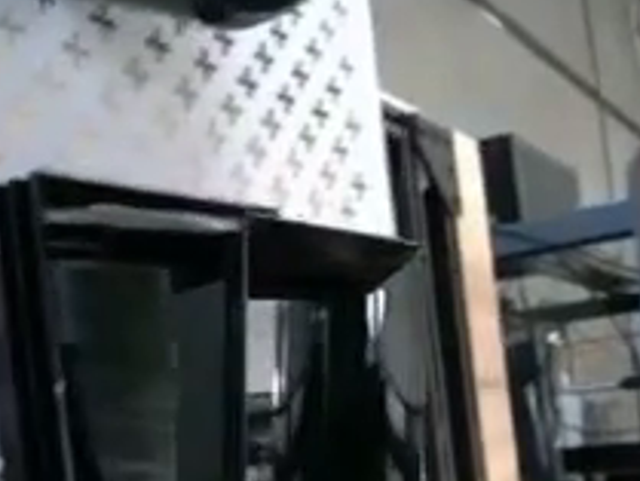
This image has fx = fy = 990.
The z-distance from the camera to the spot at (218, 317) is 165 mm.
The spot at (194, 102) appears at a camera distance of 207 mm.
The spot at (445, 130) and the spot at (408, 7) are 2045 mm apart.
